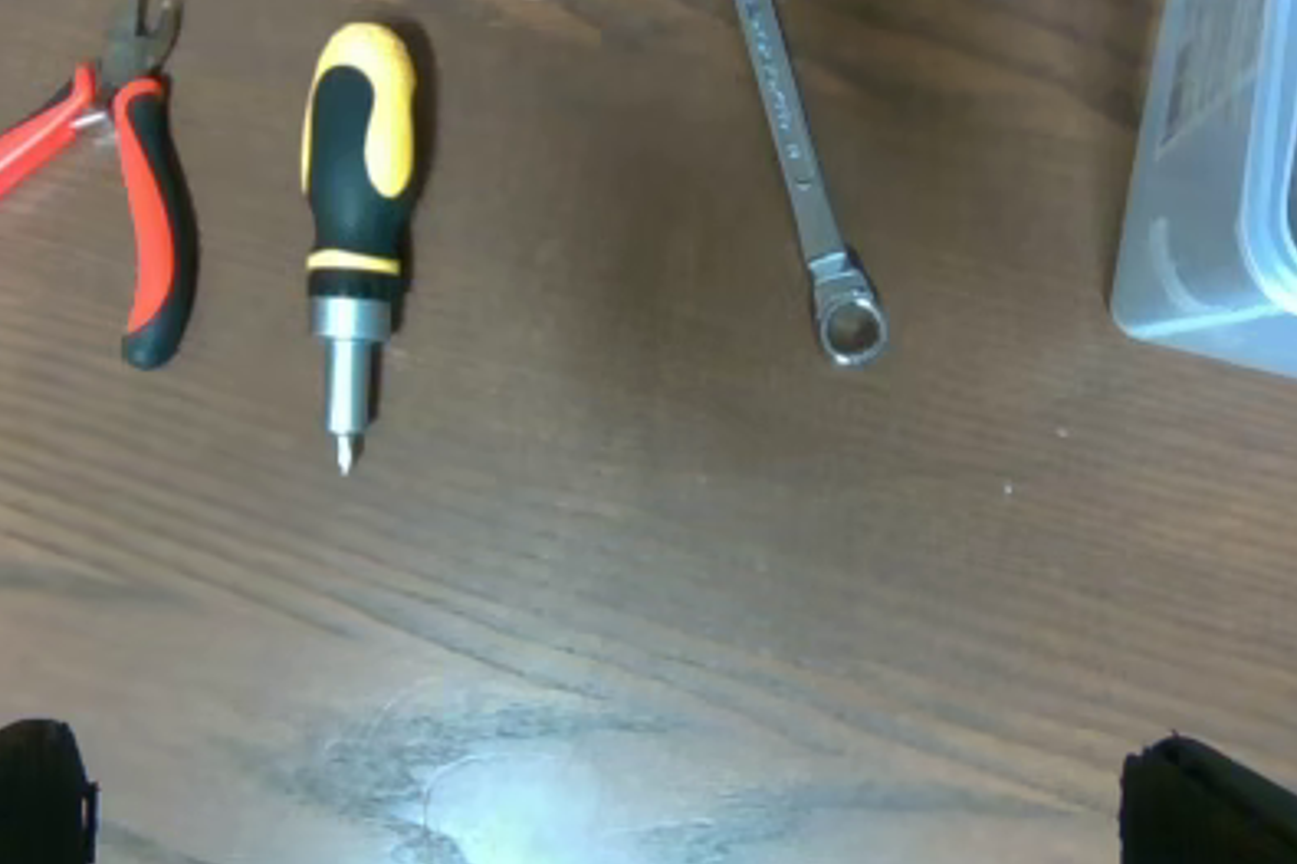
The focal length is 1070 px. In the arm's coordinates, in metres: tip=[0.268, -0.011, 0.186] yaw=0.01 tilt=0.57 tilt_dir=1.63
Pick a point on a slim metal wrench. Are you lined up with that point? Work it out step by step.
Slim metal wrench: pixel (852, 326)
Going straight down, the gripper lands at: (626, 615)
Error right in the image ≈ 0.061 m
Error up in the image ≈ 0.079 m
Image right, in the arm's axes = (cos(yaw), sin(yaw)) = (cos(0.01), sin(0.01)) = (1.000, 0.010)
Image up, in the arm's axes = (-sin(yaw), cos(yaw)) = (-0.010, 1.000)
Move = error right · image right + error up · image up = 0.061 · (1.000, 0.010) + 0.079 · (-0.010, 1.000) = (0.060, 0.080) m
Goal = tip + move = (0.268, -0.011) + (0.060, 0.080) = (0.328, 0.069) m
Length of the move = √(0.060² + 0.080²) = 0.100 m
Lined up (within 0.02 m)? 0.100 ≥ 0.02, so no
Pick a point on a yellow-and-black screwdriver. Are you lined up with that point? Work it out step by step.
Yellow-and-black screwdriver: pixel (356, 129)
Going straight down, the gripper lands at: (626, 615)
Error right in the image ≈ -0.072 m
Error up in the image ≈ 0.126 m
Image right, in the arm's axes = (cos(yaw), sin(yaw)) = (cos(0.01), sin(0.01)) = (1.000, 0.010)
Image up, in the arm's axes = (-sin(yaw), cos(yaw)) = (-0.010, 1.000)
Move = error right · image right + error up · image up = -0.072 · (1.000, 0.010) + 0.126 · (-0.010, 1.000) = (-0.073, 0.125) m
Goal = tip + move = (0.268, -0.011) + (-0.073, 0.125) = (0.195, 0.114) m
Length of the move = √((-0.073)² + 0.125²) = 0.145 m
Lined up (within 0.02 m)? 0.145 ≥ 0.02, so no
